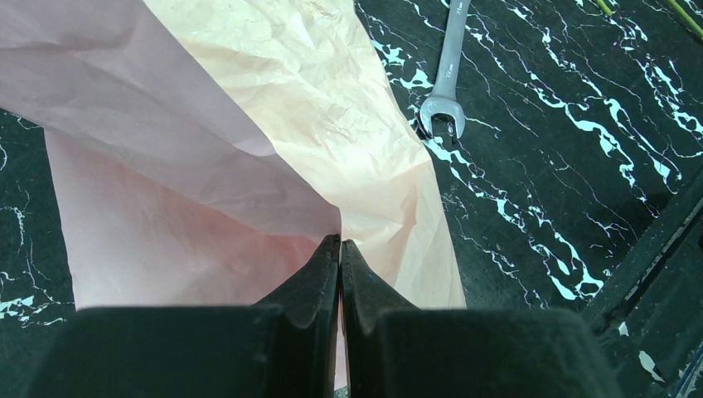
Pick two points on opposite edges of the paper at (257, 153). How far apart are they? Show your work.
Actual span ≈ 26.8 cm
Edges: (49, 153), (427, 153)
Span in the image = 427 - 49 = 378 px
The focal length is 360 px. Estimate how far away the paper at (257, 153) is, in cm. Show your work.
Distance = focal length * actual span / span in the image = 360 * 26.8 / 378 = 25.5 cm
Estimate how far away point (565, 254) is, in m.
0.304
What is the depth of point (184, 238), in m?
0.249
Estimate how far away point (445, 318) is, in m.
0.033
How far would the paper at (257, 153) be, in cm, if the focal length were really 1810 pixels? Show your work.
Distance = focal length * actual span / span in the image = 1810 * 26.8 / 378 = 128.3 cm
